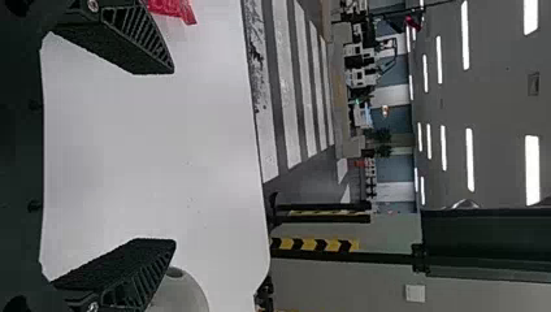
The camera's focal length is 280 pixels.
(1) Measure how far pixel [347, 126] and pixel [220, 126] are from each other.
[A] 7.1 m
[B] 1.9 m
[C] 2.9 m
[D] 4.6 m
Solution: [A]
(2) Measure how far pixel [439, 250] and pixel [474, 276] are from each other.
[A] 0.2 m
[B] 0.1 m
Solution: [A]
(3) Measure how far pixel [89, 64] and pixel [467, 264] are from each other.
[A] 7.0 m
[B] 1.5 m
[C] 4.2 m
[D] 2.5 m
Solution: [B]
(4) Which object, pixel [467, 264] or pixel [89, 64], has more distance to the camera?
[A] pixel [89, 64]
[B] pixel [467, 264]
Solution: [B]
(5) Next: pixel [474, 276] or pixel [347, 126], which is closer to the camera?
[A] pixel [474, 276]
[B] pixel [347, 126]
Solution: [A]
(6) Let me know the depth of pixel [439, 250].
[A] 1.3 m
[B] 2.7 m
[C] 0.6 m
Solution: [A]
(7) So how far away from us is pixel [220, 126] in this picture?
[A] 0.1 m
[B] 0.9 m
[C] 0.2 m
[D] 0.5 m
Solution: [D]
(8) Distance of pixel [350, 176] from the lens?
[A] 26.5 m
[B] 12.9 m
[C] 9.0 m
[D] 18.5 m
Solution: [C]
